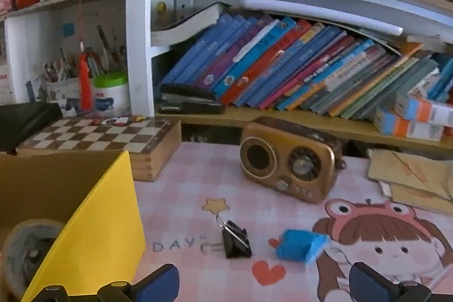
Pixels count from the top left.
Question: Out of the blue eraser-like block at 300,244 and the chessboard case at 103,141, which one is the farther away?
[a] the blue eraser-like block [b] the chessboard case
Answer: b

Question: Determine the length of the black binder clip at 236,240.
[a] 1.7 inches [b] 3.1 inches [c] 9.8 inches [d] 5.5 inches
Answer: a

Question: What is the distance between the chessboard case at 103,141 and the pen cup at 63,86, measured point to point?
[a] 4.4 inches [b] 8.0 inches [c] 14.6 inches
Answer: c

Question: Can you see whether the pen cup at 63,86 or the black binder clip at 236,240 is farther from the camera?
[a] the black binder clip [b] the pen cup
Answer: b

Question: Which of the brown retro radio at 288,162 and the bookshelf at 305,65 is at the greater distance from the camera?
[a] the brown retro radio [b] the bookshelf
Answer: b

